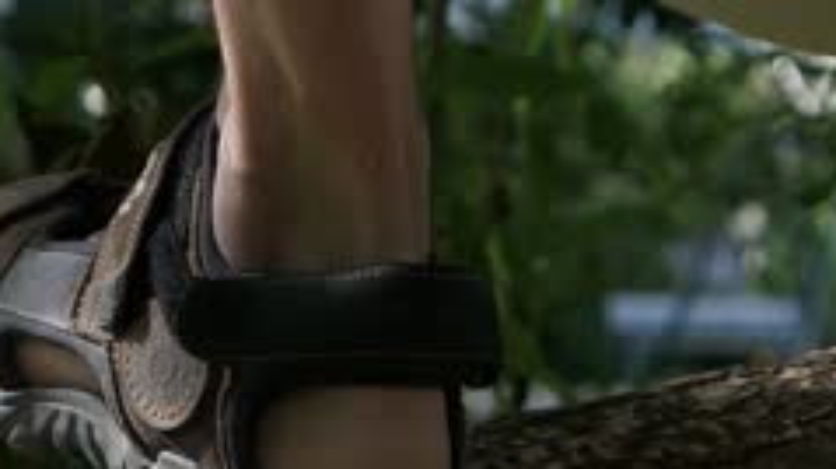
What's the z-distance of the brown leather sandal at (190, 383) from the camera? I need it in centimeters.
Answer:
157.7 centimeters
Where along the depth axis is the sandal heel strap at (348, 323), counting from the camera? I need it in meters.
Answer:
1.525 meters
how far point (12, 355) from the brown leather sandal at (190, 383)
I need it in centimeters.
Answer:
18.2 centimeters
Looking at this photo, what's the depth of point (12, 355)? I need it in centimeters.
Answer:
173.9 centimeters
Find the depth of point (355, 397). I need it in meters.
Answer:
1.543 meters
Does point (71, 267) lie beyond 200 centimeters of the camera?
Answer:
No
